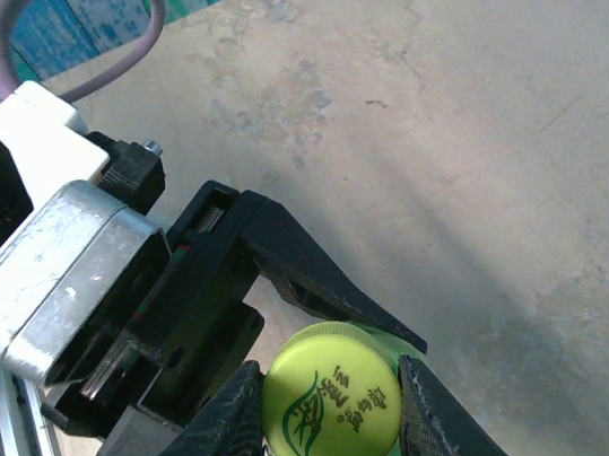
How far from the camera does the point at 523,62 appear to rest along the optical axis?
44.2 centimetres

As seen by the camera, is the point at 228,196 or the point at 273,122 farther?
the point at 273,122

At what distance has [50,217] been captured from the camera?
98mm

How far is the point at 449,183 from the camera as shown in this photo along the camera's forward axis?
1.257 ft

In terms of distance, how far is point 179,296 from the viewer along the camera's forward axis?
155 millimetres

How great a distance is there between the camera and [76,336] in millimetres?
94

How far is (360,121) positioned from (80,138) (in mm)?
345

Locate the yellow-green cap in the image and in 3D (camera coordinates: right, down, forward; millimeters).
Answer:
(331, 415), at (5, 37, 86)

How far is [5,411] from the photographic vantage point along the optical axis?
0.334 m

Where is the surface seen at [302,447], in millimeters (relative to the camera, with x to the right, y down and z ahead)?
(0, 43, 87)

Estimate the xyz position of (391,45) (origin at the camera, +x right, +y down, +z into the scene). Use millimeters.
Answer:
(95, -198, 477)

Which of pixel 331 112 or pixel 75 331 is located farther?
pixel 331 112

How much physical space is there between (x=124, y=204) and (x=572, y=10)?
54.8cm

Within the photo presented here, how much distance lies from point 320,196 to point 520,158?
182 millimetres

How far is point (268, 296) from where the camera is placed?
35.4 centimetres

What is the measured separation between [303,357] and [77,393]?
0.329 ft

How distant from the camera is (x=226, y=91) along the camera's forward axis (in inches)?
18.59

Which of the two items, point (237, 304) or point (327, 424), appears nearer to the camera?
point (327, 424)
